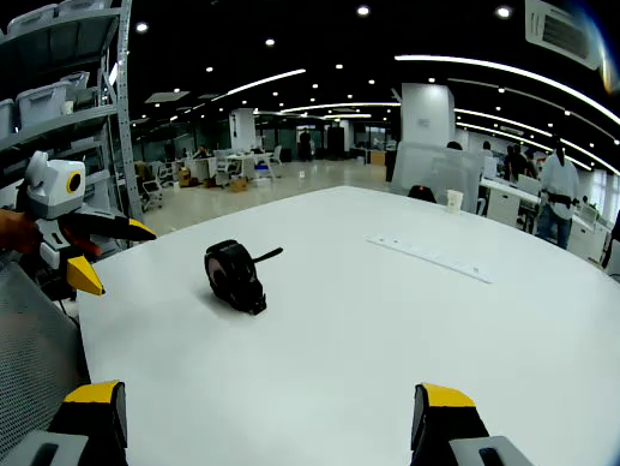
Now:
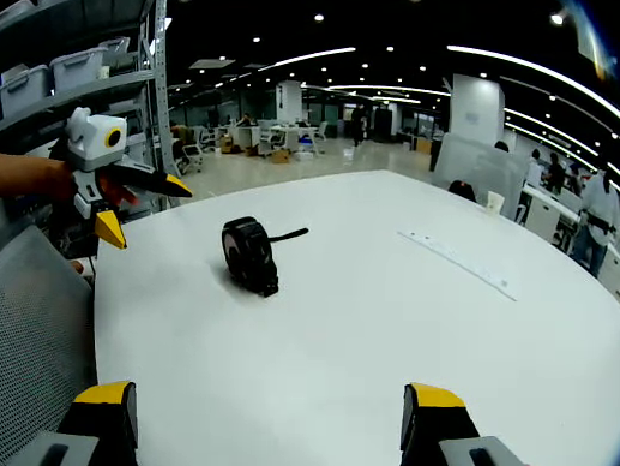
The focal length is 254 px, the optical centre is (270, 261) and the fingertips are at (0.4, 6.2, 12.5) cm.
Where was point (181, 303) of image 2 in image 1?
[173, 329]
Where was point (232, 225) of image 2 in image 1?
[214, 249]
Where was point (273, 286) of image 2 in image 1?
[261, 303]
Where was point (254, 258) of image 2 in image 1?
[241, 278]
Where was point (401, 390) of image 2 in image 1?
[410, 391]
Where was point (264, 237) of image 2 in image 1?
[248, 257]
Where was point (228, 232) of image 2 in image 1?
[212, 256]
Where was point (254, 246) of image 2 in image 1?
[240, 266]
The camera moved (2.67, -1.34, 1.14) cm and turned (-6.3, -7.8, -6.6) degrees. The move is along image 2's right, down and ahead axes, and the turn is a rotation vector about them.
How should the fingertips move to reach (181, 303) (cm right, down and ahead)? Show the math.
Match in image 1: (173, 329)
Lens distortion: too large to triangulate
Depth by eye ≈ 32.7 cm
Right of the camera ≈ -12.1 cm
Down from the camera ≈ 5.7 cm
From the fingertips = (right, down, depth) - fingertips = (-12.1, 5.7, 32.7) - (0.4, 6.2, 12.5) = (-12.5, -0.5, 20.2) cm
Between the fingers? no
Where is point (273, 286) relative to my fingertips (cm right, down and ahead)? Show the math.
Match in image 1: (261, 303)
Lens distortion: small
With the camera's turn undone = (261, 303) rotated by (6.3, 7.8, 6.6) degrees = (292, 276)
Disparity in x = 292 - 273 = 19 px
Pixels from centre = 292 - 270 = 22 px
Depth = (focal length × move right - pixels from centre × move ahead) / disparity = (254 × 2.67 - 22 × 1.14) / 19 = (678.18 - 25.08) / 19 = 653.1 / 19 = 34.4 cm
Right of the camera = (x - centre x) × depth / focal length = (273 - 270) × 34.4 / 254 = 0.4 cm
Down from the camera = (y - centre y) × depth / focal length = (286 - 261) × 34.4 / 254 = 3.4 cm
From the fingertips = (right, down, depth) - fingertips = (0.4, 3.4, 34.4) - (0.4, 6.2, 12.5) = (0.0, -2.8, 21.9) cm
Between the fingers? no
